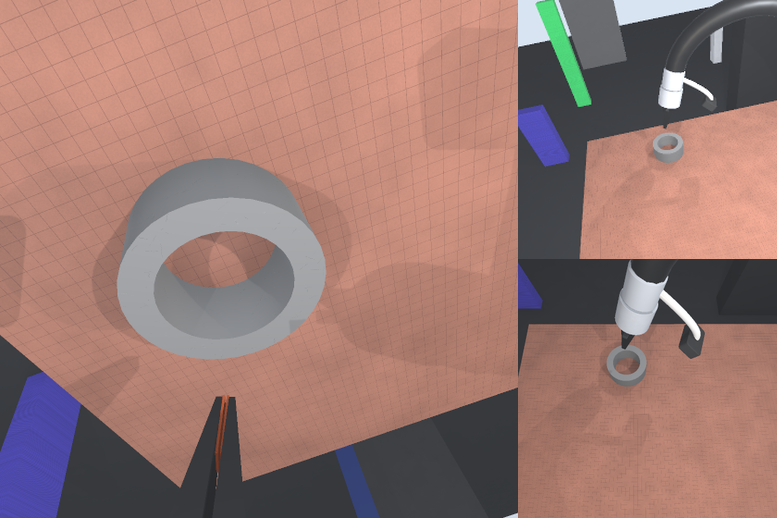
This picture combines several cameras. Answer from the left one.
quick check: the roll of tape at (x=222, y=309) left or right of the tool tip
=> left
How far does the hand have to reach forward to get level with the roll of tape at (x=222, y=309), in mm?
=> 95
